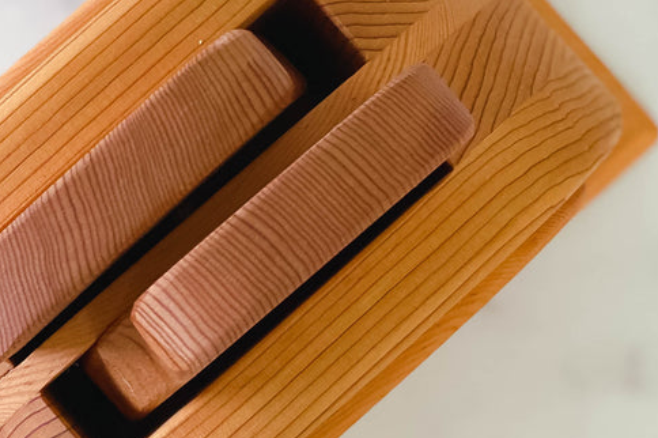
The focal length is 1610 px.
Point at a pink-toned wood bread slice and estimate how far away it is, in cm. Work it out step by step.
Pixel: (282, 238)
Opposite edges: (105, 391), (450, 91)
Apparent span = sqrt((450 - 105)^2 + (391 - 91)^2) = 457 px
True span ≈ 10.0 cm
Distance = focal length * true span / apparent span = 1610 * 10.0 / 457 = 35.2 cm
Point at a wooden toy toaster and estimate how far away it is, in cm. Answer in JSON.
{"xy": [180, 248], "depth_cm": 38.0}
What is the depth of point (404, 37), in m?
0.387
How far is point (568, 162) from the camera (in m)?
0.388
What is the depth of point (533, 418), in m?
0.511
